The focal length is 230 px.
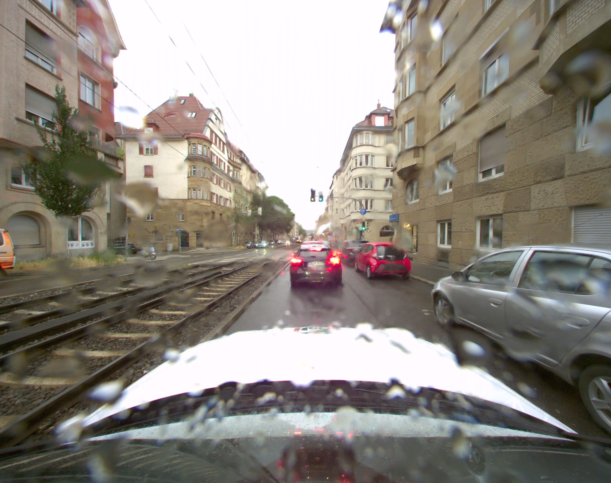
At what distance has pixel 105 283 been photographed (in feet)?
27.7

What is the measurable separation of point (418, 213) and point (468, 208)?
4.66 m

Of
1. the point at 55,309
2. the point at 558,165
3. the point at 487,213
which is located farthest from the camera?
the point at 487,213

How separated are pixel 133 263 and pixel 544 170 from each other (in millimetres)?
20227

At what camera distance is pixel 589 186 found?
547 centimetres

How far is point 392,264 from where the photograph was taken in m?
8.82

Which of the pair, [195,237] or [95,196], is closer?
[95,196]

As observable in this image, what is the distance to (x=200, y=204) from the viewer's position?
3429 cm

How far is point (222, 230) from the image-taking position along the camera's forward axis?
133ft

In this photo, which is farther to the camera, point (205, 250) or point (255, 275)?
point (205, 250)

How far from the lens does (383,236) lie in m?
34.0

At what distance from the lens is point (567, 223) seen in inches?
236

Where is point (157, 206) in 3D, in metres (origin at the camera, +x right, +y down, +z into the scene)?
(-22.11, -5.18, 34.64)

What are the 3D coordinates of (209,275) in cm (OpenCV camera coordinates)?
(-420, 145, 1009)

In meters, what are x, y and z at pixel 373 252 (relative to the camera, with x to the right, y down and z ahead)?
(2.67, 0.42, 9.00)

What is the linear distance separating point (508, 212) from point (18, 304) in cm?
1414

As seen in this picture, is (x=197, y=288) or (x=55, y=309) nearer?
(x=55, y=309)

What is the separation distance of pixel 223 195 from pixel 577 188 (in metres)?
43.6

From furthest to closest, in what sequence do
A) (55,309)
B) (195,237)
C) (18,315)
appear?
(195,237) > (55,309) > (18,315)

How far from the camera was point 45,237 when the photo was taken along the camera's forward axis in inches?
574

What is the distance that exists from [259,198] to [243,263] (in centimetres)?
4275

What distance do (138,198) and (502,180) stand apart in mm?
41726

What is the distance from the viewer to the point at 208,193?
116 ft
